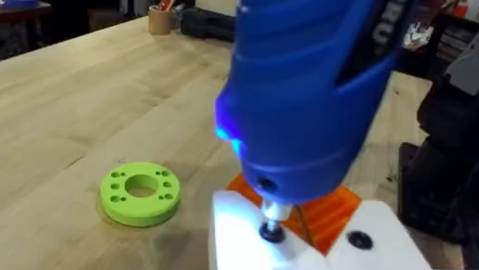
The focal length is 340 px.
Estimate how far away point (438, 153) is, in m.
0.41
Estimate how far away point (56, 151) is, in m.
0.44
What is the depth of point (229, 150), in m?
0.49
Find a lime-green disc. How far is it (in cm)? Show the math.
Pixel: (139, 211)
Endpoints: (101, 194), (179, 194)
Span in pixels = 179 - 101 = 78 px
Actual span ~ 8.3 cm
Depth = focal length * actual span / span in pixels = 340 * 8.3 / 78 = 36.2 cm
